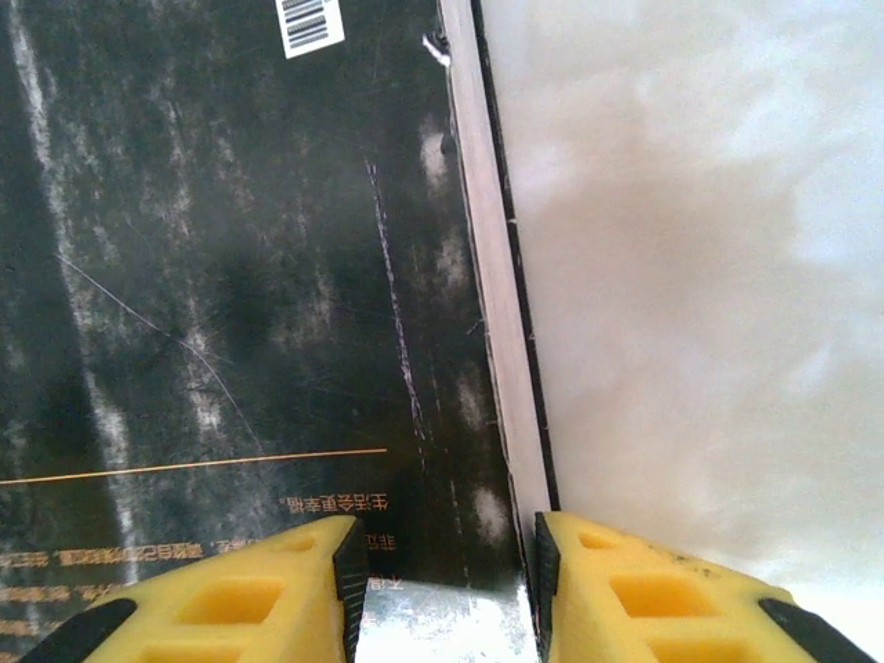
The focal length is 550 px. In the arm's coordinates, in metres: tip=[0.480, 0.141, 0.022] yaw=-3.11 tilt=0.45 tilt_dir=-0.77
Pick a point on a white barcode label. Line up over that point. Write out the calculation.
White barcode label: pixel (311, 24)
Where the gripper would land: (451, 533)
Gap right in the image: about -0.026 m
Gap up in the image: about 0.089 m
Image right, in the arm's axes = (cos(yaw), sin(yaw)) = (cos(-3.11), sin(-3.11)) = (-1.000, -0.032)
Image up, in the arm's axes = (-sin(yaw), cos(yaw)) = (0.032, -1.000)
Move = gap right * image right + gap up * image up = -0.026 * (-1.000, -0.032) + 0.089 * (0.032, -1.000) = (0.029, -0.088) m
Goal = tip + move = (0.480, 0.141) + (0.029, -0.088) = (0.509, 0.053) m
Distance to move = sqrt(0.029^2 + (-0.088)^2) = 0.093 m
Lined up already (within 0.02 m)? 0.093 >= 0.02, so no
